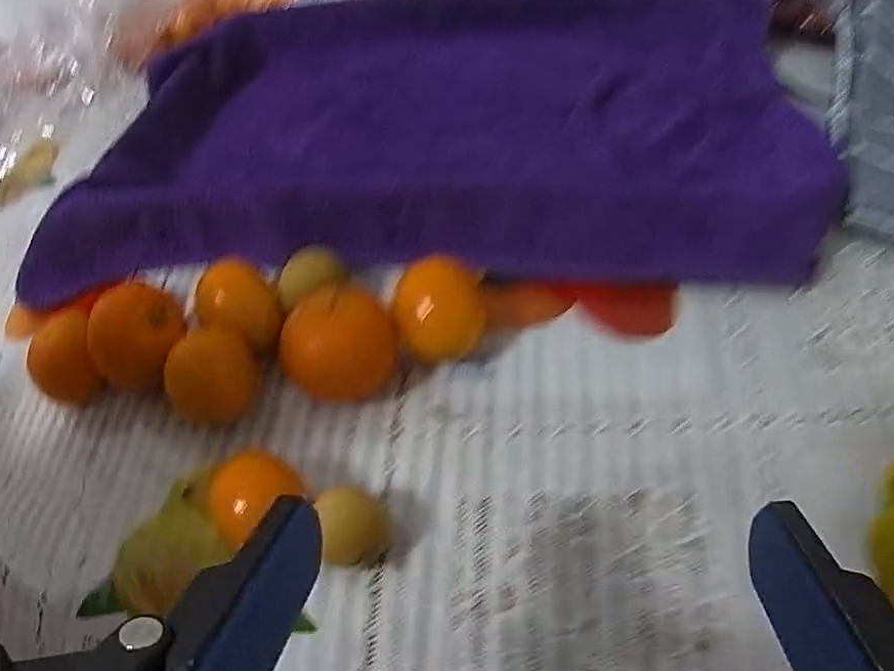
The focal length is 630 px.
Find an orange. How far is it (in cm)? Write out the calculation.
Pixel: (341, 332)
Opposite edges: (337, 285), (337, 401)
Span in the image = 401 - 285 = 116 px
True span ≈ 3.9 cm
Distance from the camera = focal length × true span / span in the image = 630 × 3.9 / 116 = 21.2 cm
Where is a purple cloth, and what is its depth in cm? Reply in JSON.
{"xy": [597, 133], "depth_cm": 29.4}
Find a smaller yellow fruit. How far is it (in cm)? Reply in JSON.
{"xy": [357, 536], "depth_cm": 17.4}
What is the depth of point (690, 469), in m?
0.194
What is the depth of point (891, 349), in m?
0.218
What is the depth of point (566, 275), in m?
0.240
